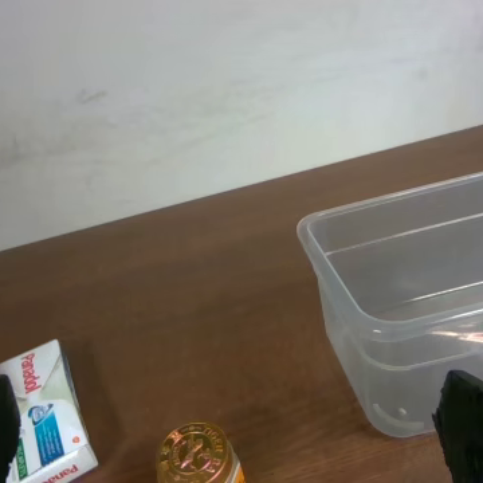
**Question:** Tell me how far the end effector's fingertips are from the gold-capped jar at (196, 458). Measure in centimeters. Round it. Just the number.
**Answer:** 15

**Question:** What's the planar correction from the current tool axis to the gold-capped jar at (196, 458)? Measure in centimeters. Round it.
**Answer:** left: 2, down: 12

